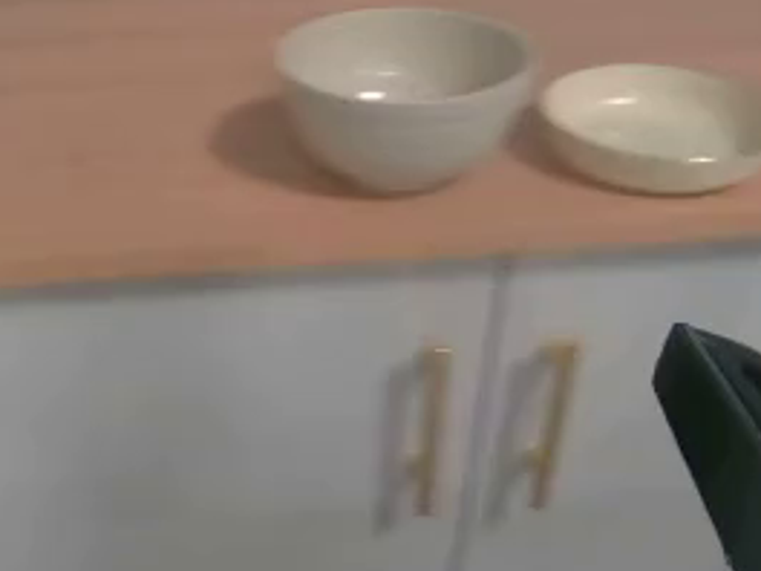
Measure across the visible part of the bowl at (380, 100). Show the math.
Physical size ≈ 12.9 cm
Edge pixels: (286, 100), (528, 100)
Size in pixels = 528 - 286 = 242 px
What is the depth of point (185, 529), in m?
0.672
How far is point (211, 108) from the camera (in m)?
0.652
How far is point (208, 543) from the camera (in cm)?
68.6
